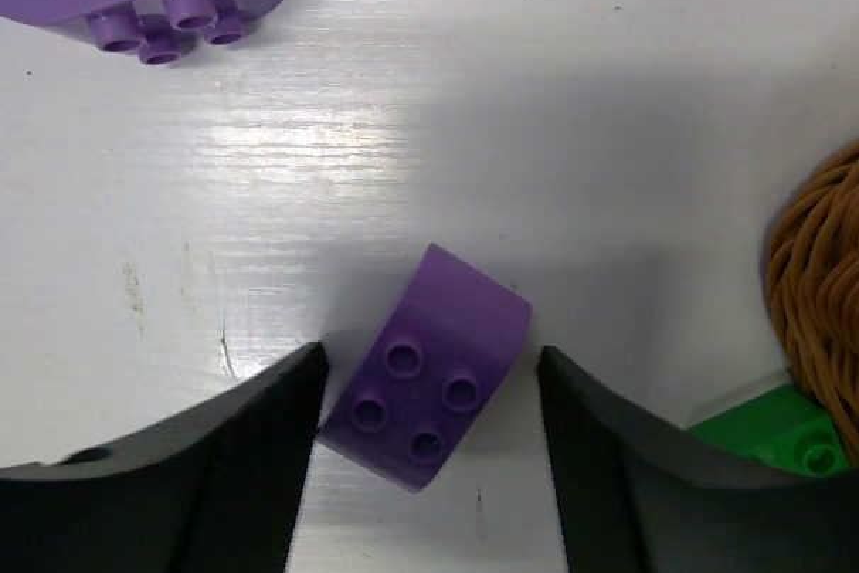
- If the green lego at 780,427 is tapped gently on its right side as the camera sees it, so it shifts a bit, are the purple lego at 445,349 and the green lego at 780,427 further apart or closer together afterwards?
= closer together
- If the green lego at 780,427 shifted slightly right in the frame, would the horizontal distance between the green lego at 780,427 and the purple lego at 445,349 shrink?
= no
